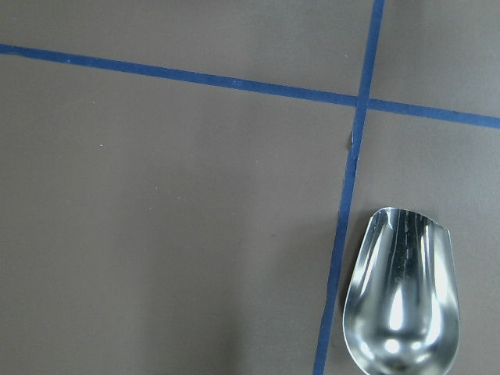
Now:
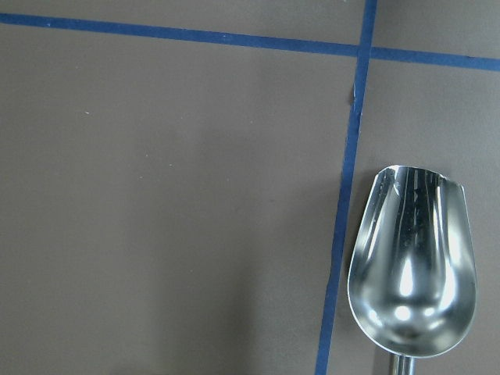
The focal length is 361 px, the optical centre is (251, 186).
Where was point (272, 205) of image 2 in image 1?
[273, 240]
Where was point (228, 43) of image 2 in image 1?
[238, 88]
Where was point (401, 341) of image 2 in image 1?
[390, 372]
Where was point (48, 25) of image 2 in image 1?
[68, 61]
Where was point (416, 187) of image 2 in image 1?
[406, 229]
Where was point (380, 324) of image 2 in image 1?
[370, 356]
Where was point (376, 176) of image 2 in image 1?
[372, 217]
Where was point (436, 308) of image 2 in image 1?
[423, 342]
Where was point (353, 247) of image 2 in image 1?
[349, 281]
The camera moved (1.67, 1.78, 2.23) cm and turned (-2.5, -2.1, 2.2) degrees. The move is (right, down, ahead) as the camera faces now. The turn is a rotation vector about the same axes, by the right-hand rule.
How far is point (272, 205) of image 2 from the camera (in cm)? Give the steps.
Same point in image 1: (273, 240)
Lens distortion: small
Corrected for the turn = (273, 240) rotated by (2.5, 2.1, -2.2) degrees = (288, 223)
Parallax in y = 223 - 205 = 18 px
Pixels from centre = 223 - 186 = 37 px
Depth = (focal length × move down - pixels from centre × move ahead) / parallax = (361 × 1.78 - 37 × 2.23) / 18 = (642.58 - 82.51) / 18 = 560.07 / 18 = 31.1 cm
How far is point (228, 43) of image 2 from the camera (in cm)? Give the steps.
Same point in image 1: (238, 88)
Lens distortion: small
Corrected for the turn = (238, 88) rotated by (2.5, 2.1, -2.2) degrees = (247, 71)
Parallax in y = 71 - 43 = 28 px
Pixels from centre = 71 - 186 = -115 px
Depth = (focal length × move down - pixels from centre × move ahead) / parallax = (361 × 1.78 - (-115) × 2.23) / 28 = (642.58 - (-256.45)) / 28 = 899.03 / 28 = 32.1 cm
